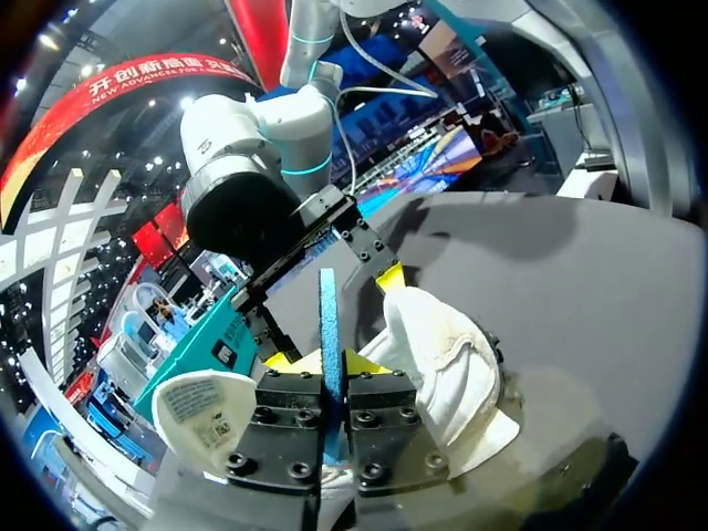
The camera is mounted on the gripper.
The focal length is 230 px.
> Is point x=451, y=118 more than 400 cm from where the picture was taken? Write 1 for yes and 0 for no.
0
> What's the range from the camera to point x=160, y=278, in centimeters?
Approximately 453.5 cm
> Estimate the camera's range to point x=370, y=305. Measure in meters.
Approximately 0.360 m
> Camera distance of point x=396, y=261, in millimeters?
Approximately 148 mm
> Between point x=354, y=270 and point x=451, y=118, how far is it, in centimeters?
Approximately 334.8 cm
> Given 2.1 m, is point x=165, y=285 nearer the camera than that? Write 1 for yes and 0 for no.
0
